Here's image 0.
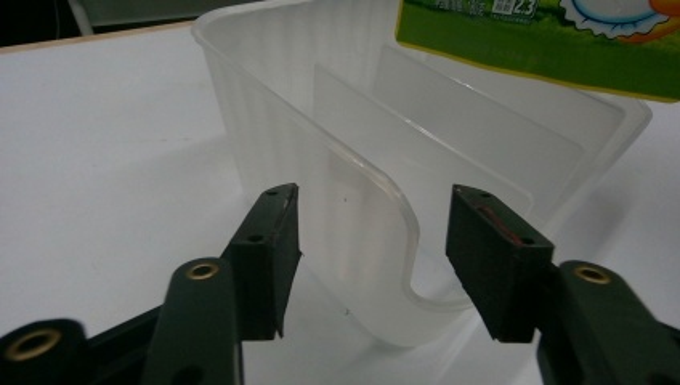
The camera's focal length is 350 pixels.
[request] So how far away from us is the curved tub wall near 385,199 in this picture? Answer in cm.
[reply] 7.9 centimeters
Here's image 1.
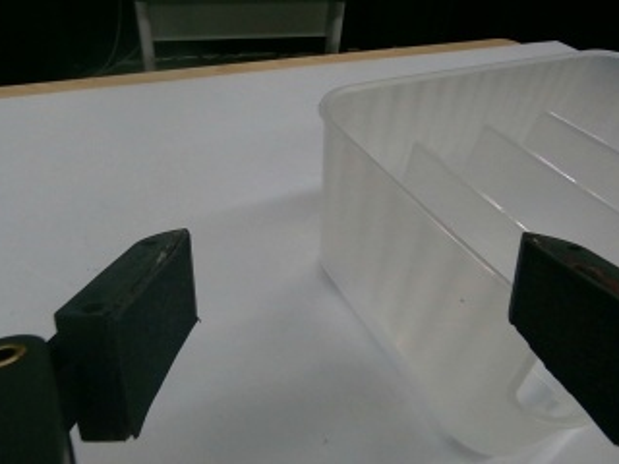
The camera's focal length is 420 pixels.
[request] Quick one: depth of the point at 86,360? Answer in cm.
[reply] 6.5 centimeters
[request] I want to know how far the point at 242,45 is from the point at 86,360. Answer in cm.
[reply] 186.7 centimeters
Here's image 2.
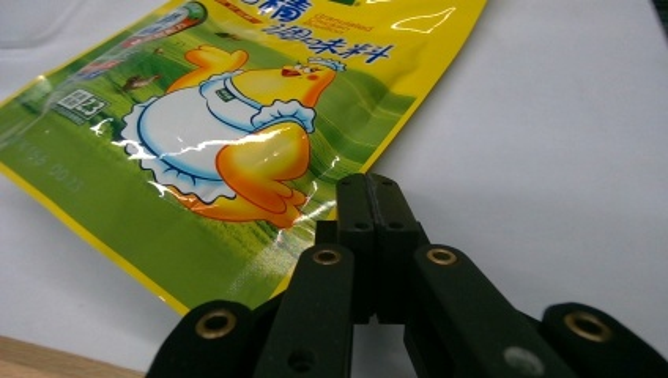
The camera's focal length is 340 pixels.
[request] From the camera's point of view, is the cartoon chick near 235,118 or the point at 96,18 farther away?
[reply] The point at 96,18
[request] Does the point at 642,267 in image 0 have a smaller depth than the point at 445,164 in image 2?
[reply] No
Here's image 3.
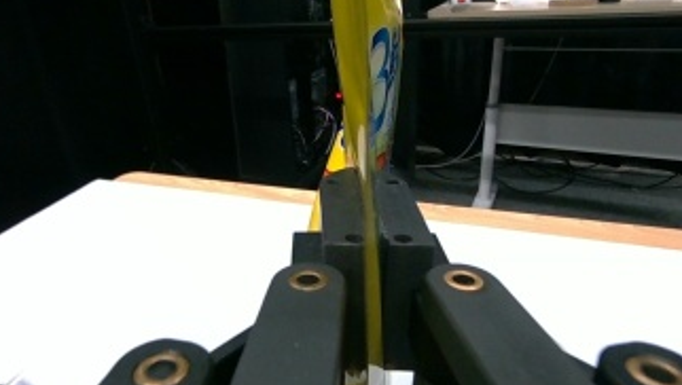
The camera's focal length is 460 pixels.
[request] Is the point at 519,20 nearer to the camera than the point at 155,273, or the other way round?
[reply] The point at 155,273
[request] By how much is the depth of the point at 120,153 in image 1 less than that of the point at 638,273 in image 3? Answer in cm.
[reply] 9.0 centimeters
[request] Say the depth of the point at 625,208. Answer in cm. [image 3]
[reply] 168.3 centimeters
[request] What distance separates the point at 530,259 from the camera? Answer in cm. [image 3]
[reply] 39.8 centimeters
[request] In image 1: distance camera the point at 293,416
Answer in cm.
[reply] 16.9 centimeters
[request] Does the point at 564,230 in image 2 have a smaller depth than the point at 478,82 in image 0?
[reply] Yes
